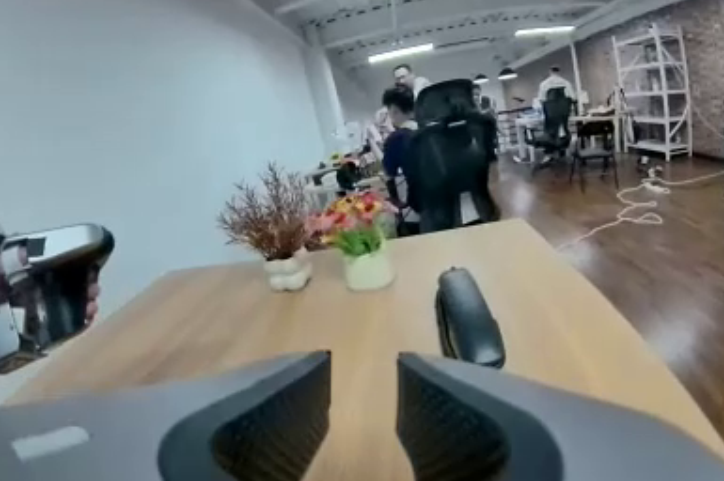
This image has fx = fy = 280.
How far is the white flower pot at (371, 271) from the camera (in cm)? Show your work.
Actual span: about 9.7 cm
Edge pixels: (344, 277), (392, 265)
Span in pixels = sqrt((392 - 344)^2 + (277 - 265)^2) = 49 px
Depth = focal length * actual span / span in pixels = 280 * 9.7 / 49 = 55.4 cm
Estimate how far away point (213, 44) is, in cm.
187.6
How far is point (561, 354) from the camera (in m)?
0.296
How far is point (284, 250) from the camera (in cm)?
59.4
